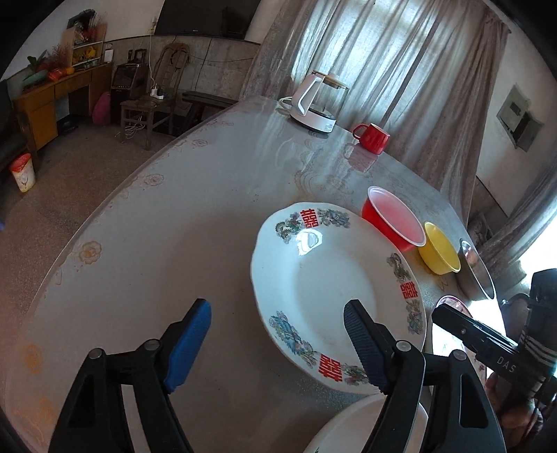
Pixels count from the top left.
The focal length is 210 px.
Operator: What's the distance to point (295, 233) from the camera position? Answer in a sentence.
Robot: Point (295, 233) is at a depth of 8.0 inches.
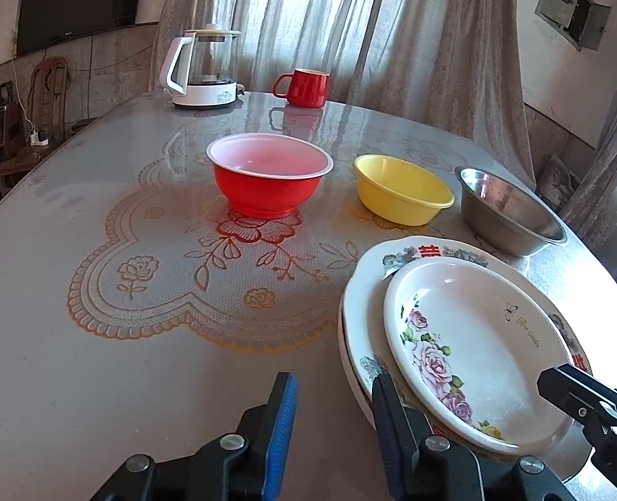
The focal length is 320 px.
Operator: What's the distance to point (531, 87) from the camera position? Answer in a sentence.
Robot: Point (531, 87) is at a depth of 70.6 inches.
